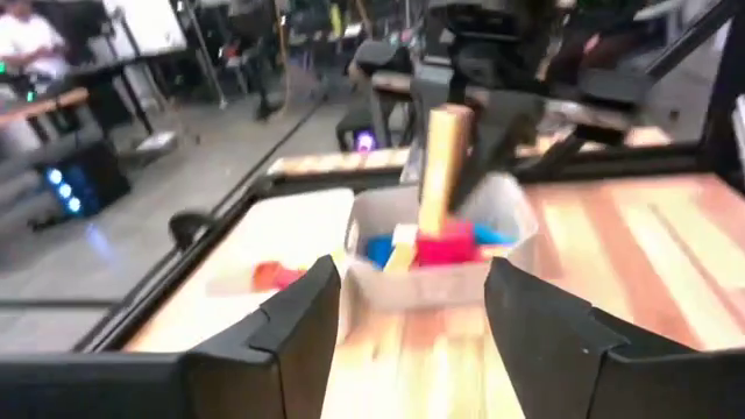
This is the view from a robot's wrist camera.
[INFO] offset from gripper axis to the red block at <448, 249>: right: 7cm / down: 12cm
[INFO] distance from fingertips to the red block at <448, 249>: 31cm
